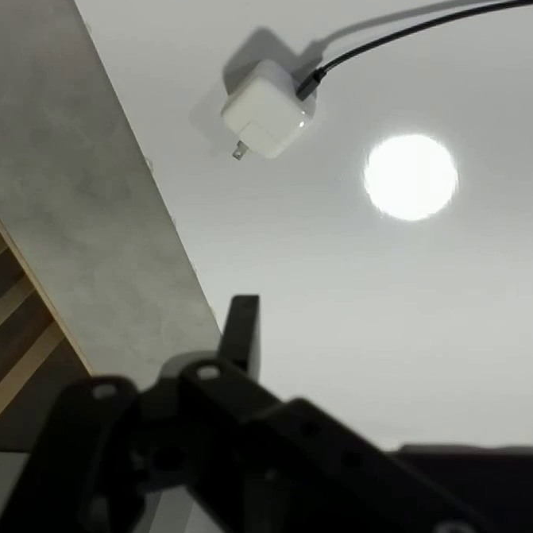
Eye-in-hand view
the white adapter grasp width (m) = 0.05
